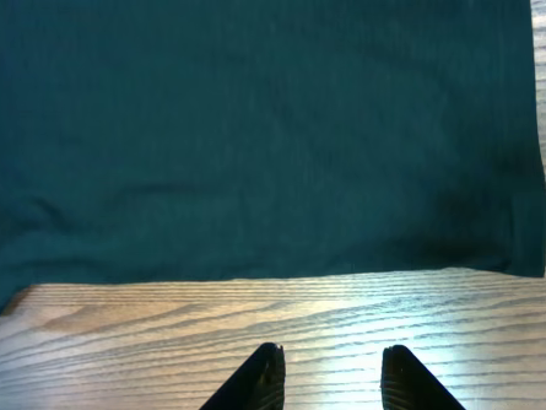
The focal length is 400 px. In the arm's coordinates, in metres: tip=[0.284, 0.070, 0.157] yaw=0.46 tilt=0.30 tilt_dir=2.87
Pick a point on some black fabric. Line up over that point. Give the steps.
Black fabric: at (194, 140)
Where the gripper would land: (393, 216)
Gap right in the picture ~ -0.140 m
Gap up in the picture ~ 0.047 m
Picture right, in the arm's axes = (cos(yaw), sin(yaw)) = (cos(0.46), sin(0.46)) = (0.896, 0.444)
Picture up, in the arm's axes = (-sin(yaw), cos(yaw)) = (-0.444, 0.896)
Move = gap right * picture right + gap up * picture up = -0.140 * (0.896, 0.444) + 0.047 * (-0.444, 0.896) = (-0.146, -0.020) m
New position = tip + move = (0.284, 0.070) + (-0.146, -0.020) = (0.138, 0.050) m
Length of the move = sqrt((-0.146)**2 + (-0.020)**2) = 0.147 m
Lined up before moving (within 0.02 m)? 0.147 >= 0.02, so no
